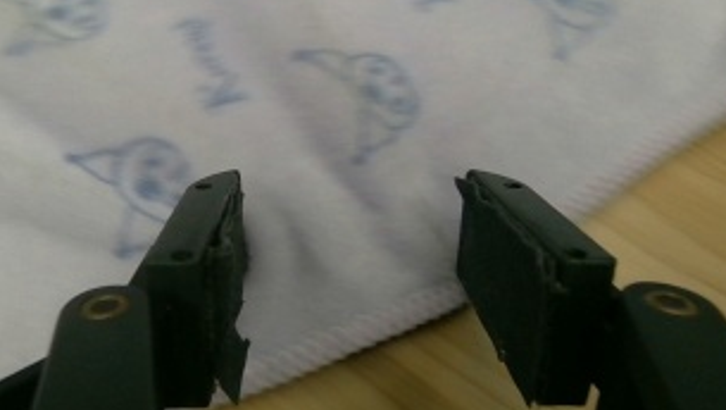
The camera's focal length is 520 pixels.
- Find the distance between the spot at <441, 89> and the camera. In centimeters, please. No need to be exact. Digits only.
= 12
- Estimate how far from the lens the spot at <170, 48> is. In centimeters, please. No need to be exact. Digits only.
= 12
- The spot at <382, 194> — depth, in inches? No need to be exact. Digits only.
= 4
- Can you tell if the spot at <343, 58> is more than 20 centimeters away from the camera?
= nope
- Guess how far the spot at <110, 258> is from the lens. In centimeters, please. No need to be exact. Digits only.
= 10
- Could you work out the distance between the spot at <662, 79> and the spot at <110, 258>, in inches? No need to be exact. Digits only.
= 5
